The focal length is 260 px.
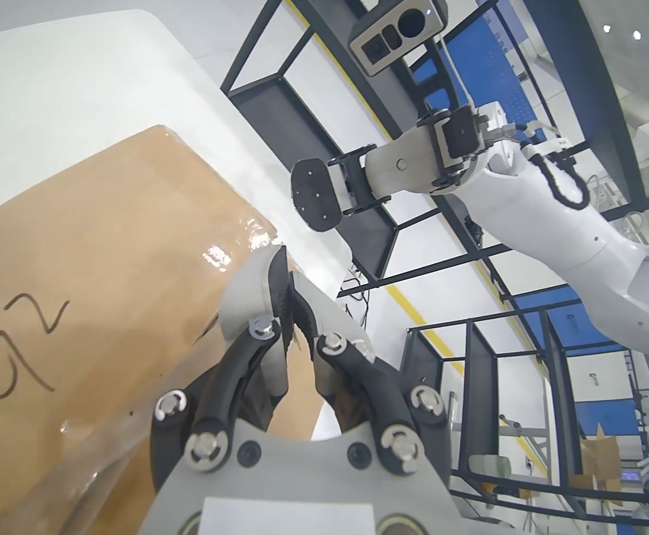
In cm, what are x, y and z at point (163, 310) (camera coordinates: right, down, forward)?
(-9.4, 2.5, 14.2)

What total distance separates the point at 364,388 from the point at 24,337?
0.147 m

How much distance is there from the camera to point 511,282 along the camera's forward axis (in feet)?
10.913

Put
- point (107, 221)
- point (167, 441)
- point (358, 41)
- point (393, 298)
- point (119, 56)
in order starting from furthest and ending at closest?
1. point (393, 298)
2. point (119, 56)
3. point (358, 41)
4. point (107, 221)
5. point (167, 441)

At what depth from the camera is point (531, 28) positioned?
192.6 cm

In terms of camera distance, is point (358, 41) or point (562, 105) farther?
point (562, 105)

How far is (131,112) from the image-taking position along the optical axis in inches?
12.63

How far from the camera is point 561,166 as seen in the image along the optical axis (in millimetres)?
219

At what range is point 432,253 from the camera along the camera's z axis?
96.91 inches

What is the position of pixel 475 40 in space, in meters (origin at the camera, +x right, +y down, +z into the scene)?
(1.177, -1.754, 1.964)

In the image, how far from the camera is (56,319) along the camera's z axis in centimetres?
10.8

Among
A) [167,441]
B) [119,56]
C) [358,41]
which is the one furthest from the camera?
[119,56]

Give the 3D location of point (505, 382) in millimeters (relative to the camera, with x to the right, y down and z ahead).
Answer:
(1895, 1203, 2721)

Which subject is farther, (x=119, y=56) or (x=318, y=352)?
(x=119, y=56)

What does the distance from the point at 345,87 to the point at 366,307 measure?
2.032 metres

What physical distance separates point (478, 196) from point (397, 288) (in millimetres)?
1620

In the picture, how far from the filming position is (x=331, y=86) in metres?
2.156

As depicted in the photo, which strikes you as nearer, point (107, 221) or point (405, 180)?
point (107, 221)

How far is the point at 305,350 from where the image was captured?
21.6cm

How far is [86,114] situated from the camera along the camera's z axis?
0.280m

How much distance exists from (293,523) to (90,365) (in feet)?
0.414

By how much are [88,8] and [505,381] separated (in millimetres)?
4132

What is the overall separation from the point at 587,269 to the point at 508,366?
10.933ft
